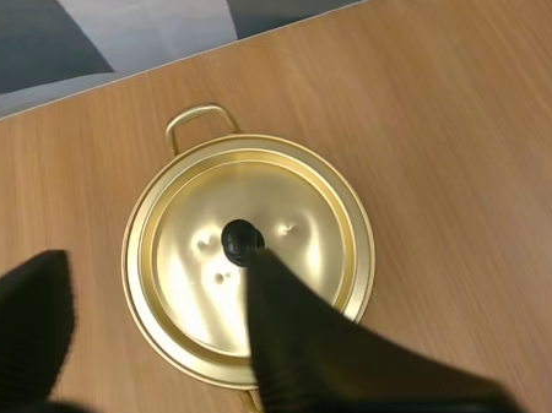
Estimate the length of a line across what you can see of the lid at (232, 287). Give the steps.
True size ≈ 17.1 cm
Edge pixels: (190, 374), (301, 146)
Size in pixels = √((301 − 190)² + (374 − 146)²) = 254 px
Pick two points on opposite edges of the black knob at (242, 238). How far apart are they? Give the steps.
True size ≈ 2.5 cm
Edge pixels: (226, 255), (254, 227)
Size in pixels = √((254 − 226)² + (255 − 227)²) = 40 px
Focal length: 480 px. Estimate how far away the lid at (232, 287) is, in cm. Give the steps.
Distance = focal length × true size / size in pixels = 480 × 17.1 / 254 = 32.3 cm
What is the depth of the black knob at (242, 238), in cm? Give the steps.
Distance = focal length × true size / size in pixels = 480 × 2.5 / 40 = 30.0 cm
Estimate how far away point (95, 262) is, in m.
0.419
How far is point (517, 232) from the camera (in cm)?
35.5
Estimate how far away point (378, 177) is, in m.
0.395
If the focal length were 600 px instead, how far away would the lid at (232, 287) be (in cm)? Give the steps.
Distance = focal length × true size / size in pixels = 600 × 17.1 / 254 = 40.4 cm
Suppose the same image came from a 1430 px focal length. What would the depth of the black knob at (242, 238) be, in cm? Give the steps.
Distance = focal length × true size / size in pixels = 1430 × 2.5 / 40 = 89.4 cm
